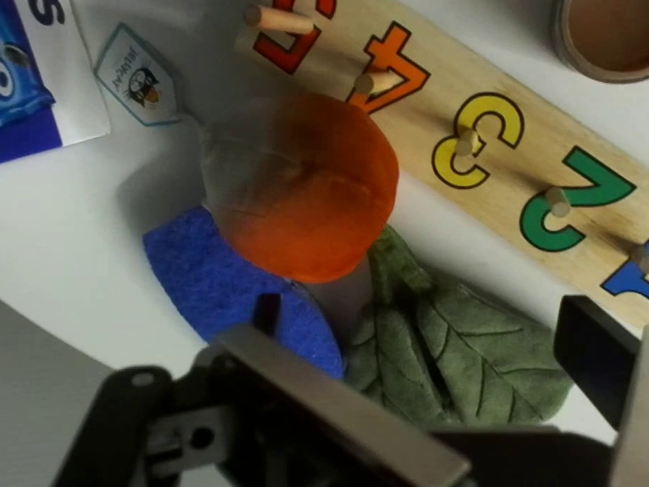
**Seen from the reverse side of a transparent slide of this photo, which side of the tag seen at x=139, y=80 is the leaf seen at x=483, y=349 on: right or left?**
Left

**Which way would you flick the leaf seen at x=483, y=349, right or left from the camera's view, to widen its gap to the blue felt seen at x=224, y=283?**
Right

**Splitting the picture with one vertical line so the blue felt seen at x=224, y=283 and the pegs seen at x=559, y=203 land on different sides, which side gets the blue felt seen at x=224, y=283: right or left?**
Left

